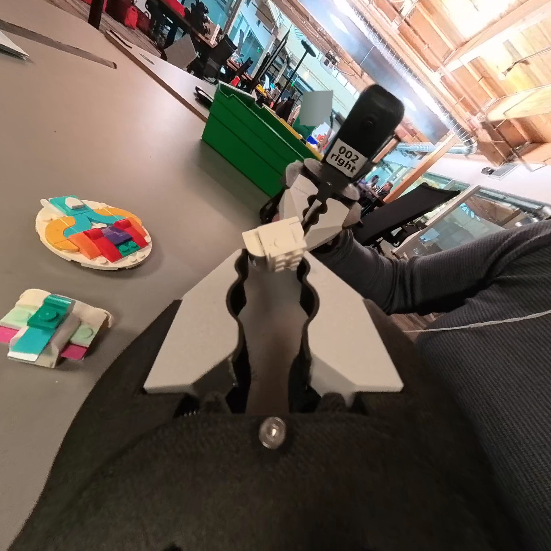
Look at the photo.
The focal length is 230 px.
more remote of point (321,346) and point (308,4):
point (308,4)
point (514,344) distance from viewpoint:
22 cm
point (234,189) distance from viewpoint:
40 cm
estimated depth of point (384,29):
418 cm
